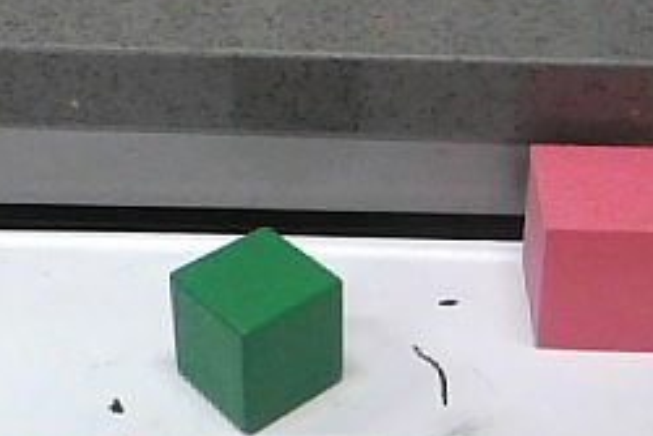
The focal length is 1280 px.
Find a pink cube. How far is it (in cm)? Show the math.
Location: (607, 215)
Opposite edges: (608, 347), (613, 146)
Size in the image = sqrt((613 - 608)^2 + (347 - 146)^2) = 201 px
Physical size: about 8.2 cm
Depth = focal length * physical size / size in the image = 1280 * 8.2 / 201 = 52.2 cm
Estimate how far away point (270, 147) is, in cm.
57.0
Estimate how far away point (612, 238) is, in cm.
49.1
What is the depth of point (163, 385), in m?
0.503
